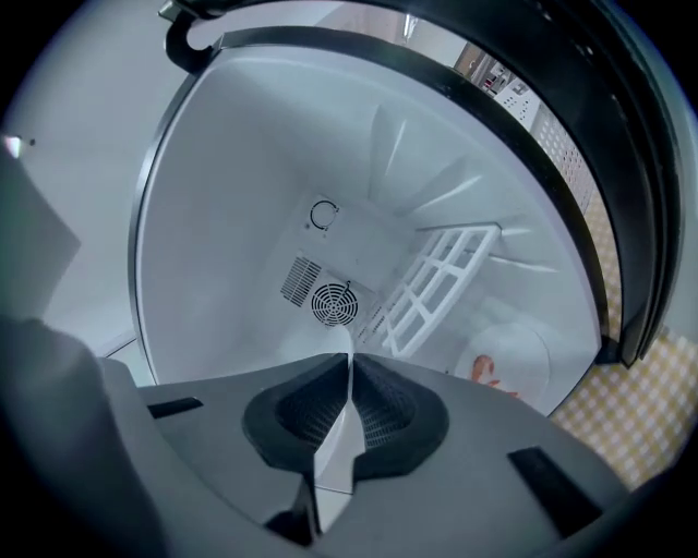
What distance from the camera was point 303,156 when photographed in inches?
6.22

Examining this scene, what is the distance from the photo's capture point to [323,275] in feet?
0.907

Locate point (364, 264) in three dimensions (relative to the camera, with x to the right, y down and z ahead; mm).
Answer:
(22, -17, 265)

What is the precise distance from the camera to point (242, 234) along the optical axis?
6.51 inches

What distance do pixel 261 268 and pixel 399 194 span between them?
0.234 m

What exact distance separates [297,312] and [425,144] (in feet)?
0.997

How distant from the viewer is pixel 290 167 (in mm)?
168

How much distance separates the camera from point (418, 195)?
0.389ft

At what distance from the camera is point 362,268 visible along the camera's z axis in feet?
0.877

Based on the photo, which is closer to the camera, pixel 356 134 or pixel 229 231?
pixel 356 134

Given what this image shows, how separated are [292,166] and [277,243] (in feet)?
0.425

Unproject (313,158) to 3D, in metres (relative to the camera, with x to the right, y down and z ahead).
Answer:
(-0.040, -0.125, 0.154)

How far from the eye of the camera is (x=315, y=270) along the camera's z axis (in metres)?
0.276

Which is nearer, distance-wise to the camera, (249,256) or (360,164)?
(360,164)

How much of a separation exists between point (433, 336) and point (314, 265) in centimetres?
25.4

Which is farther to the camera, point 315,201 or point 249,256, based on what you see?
point 315,201

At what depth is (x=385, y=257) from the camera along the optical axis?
0.259 meters

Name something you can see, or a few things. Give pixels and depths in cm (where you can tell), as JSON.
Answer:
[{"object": "back wall fan", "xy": [329, 304], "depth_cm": 27.8}, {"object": "small plate", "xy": [507, 365]}]
